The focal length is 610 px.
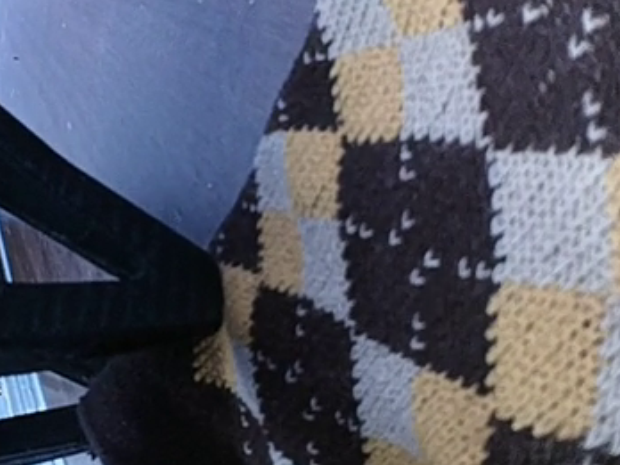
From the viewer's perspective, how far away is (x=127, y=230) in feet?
0.317

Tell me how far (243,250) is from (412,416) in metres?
0.043

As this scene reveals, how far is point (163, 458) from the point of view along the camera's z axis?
10.0cm

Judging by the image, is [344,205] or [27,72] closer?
[344,205]

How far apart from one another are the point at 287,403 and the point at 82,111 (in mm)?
150

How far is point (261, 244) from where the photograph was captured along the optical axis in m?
0.091

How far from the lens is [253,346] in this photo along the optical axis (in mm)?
93

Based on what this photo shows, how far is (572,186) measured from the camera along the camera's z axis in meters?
0.047

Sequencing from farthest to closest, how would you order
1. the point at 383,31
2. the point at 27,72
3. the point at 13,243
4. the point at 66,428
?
the point at 13,243
the point at 27,72
the point at 66,428
the point at 383,31

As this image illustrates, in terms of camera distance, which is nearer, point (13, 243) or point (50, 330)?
point (50, 330)

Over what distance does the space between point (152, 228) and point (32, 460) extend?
0.056m

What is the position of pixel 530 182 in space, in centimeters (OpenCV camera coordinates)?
(1.9, -0.4, 5.1)

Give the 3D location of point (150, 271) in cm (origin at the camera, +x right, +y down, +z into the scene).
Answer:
(-2.6, 0.6, 9.5)

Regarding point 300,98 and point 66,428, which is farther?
point 66,428

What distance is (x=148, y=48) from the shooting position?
0.476 ft

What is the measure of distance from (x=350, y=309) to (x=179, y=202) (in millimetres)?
67

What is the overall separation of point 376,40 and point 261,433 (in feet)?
0.199

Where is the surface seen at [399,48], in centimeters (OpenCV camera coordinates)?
(1.0, -2.0, 6.4)

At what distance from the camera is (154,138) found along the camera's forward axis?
141mm

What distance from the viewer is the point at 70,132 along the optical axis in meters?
0.210

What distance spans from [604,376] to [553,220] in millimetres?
14

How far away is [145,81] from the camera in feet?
0.481

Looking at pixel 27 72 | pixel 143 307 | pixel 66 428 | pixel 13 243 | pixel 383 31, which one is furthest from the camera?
pixel 13 243
